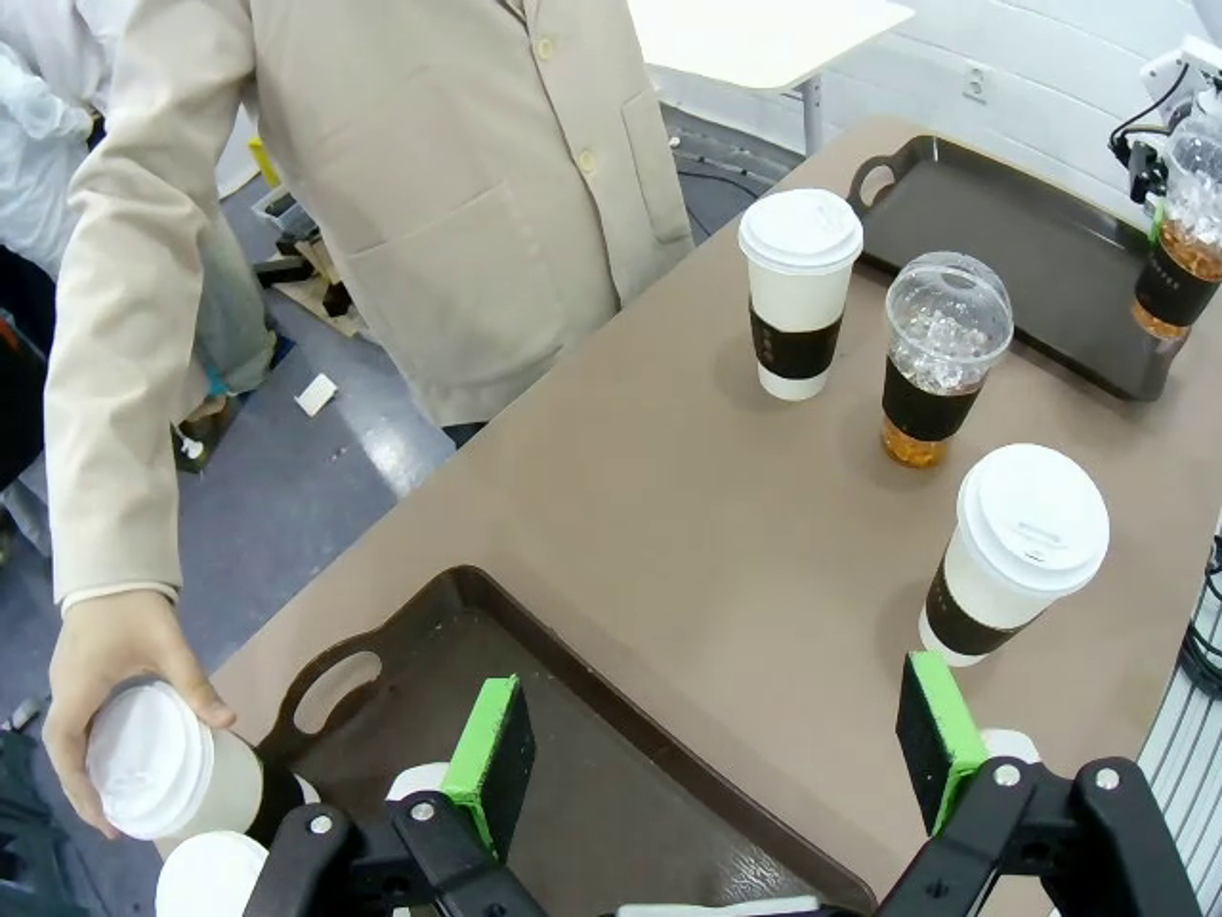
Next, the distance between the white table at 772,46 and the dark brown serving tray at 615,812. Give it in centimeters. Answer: 116.2
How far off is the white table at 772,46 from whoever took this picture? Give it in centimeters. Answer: 102.0
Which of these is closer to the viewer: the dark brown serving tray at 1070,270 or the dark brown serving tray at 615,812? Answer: dark brown serving tray at 615,812
